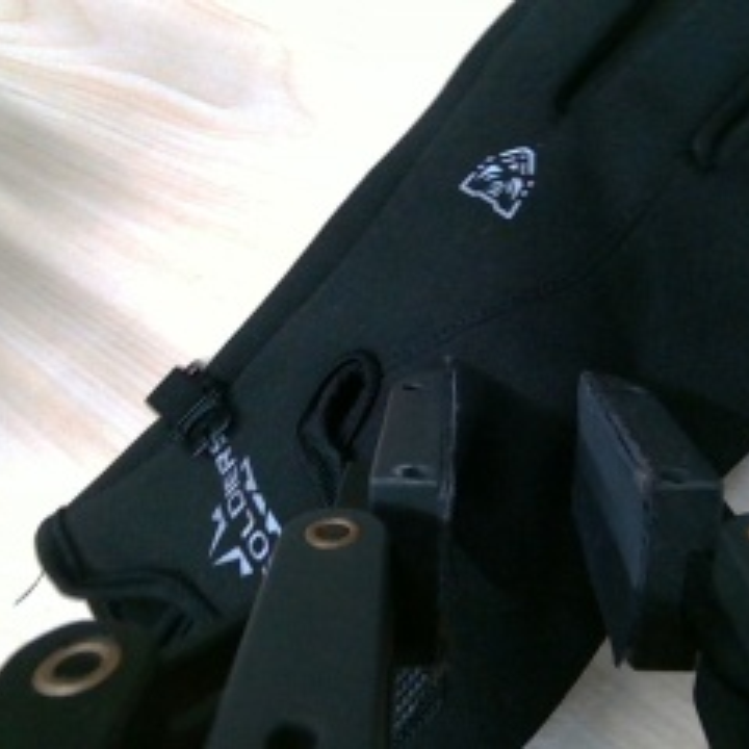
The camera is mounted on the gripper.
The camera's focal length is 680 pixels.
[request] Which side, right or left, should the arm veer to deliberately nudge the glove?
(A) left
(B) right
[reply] (B)
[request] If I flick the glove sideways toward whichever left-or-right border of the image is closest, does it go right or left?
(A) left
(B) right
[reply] (B)
